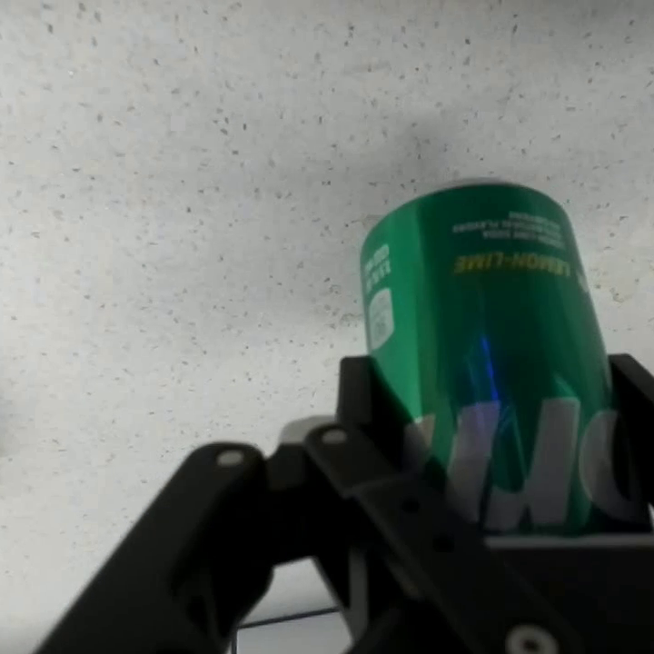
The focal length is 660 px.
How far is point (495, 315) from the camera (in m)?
0.137
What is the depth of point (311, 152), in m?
0.275
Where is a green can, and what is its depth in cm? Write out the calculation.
Position in the image: (487, 348)
Endpoints: (394, 398), (602, 343)
Size in the image = √((602 - 394)² + (398 - 343)²) = 215 px
True size ≈ 4.7 cm
Distance = focal length × true size / size in the image = 660 × 4.7 / 215 = 14.4 cm
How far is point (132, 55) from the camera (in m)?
0.238
